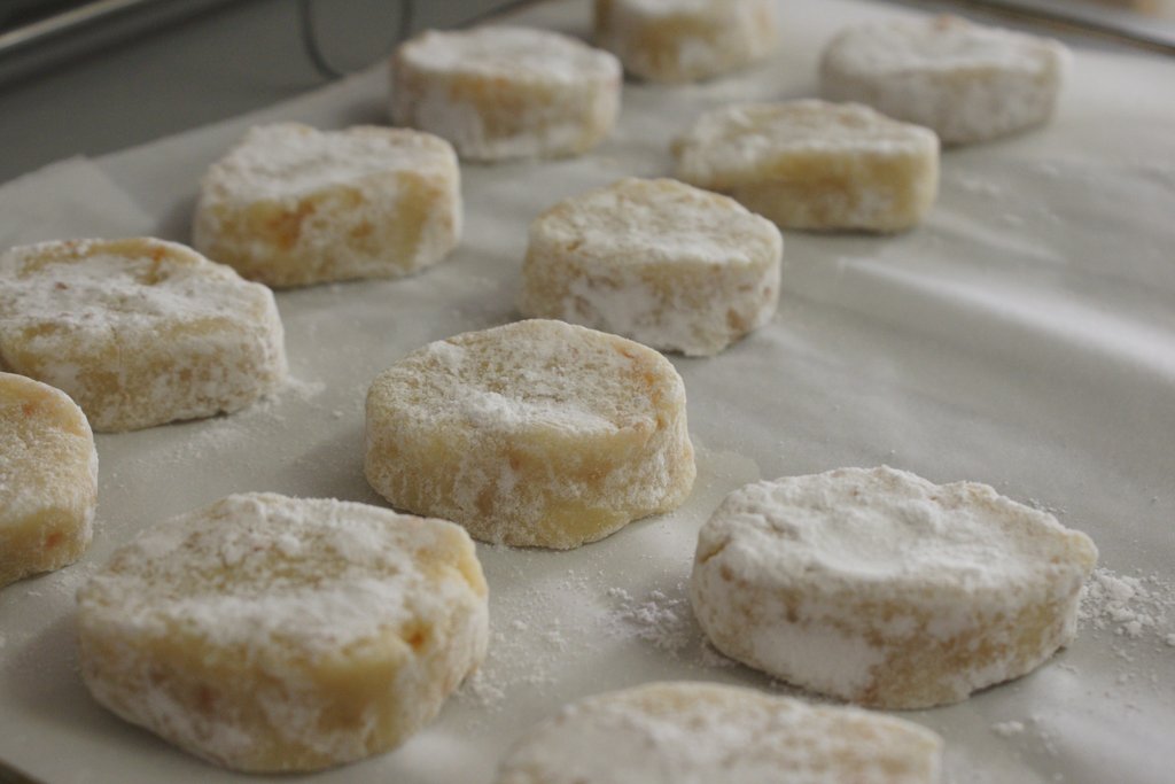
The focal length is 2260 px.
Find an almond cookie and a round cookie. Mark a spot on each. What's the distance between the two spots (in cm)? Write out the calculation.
Almond cookie: at (286, 628), depth: about 26.9 cm
Round cookie: at (887, 584), depth: about 28.0 cm
Difference in the image plane: about 7.3 cm
Depth difference = 28.0 - 26.9 = 1.1 cm
Straight-line distance = sqrt(difference in the image plane^2 + depth difference^2) = sqrt(7.3^2 + 1.1^2) = 7.4 cm
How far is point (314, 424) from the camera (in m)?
0.344
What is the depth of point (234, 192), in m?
0.377
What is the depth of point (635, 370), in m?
0.324
